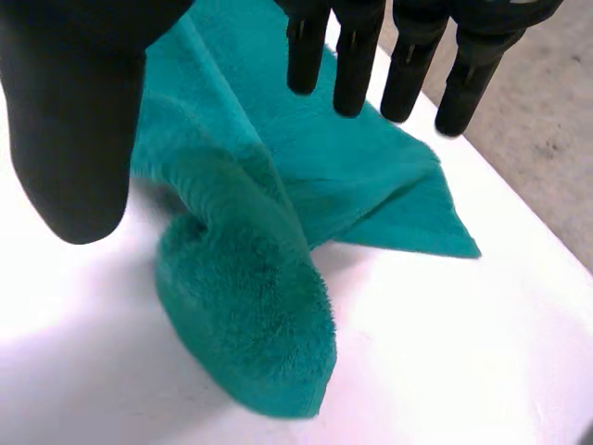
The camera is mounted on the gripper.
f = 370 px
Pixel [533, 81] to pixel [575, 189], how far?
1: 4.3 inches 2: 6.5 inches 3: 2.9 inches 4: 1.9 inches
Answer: 2
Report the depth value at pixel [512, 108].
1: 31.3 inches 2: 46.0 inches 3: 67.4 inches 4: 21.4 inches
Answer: 4
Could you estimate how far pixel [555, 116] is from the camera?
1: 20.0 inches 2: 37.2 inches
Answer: 1
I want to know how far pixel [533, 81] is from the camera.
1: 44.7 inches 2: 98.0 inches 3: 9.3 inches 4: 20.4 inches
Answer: 4
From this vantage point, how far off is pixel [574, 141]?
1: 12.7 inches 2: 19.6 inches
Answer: 2
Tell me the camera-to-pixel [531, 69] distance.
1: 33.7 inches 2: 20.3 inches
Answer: 2
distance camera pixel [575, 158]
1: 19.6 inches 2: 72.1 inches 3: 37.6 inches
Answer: 1
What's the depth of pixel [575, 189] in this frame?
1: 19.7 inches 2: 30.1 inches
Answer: 1
